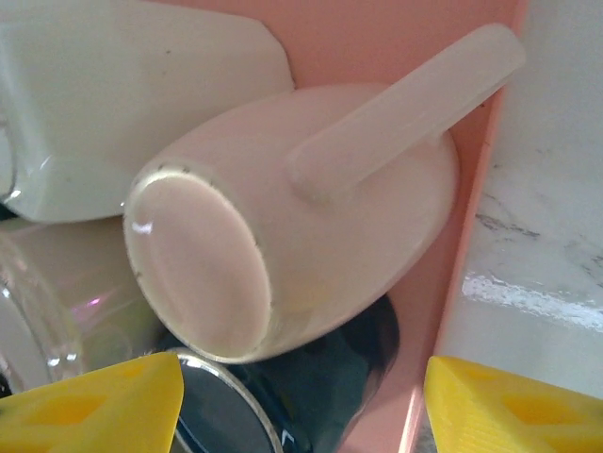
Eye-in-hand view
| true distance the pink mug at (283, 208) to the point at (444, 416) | 2 inches |
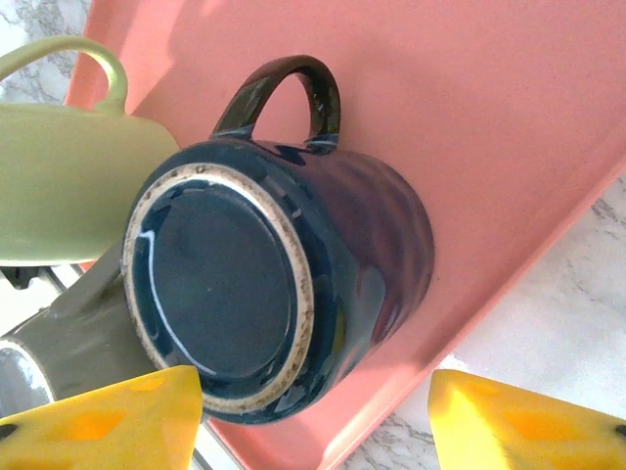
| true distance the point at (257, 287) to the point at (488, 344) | 4 inches |
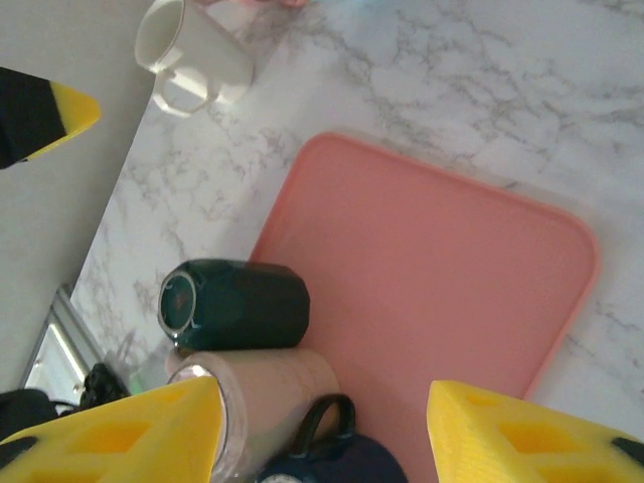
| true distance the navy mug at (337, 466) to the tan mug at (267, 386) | 3 inches |
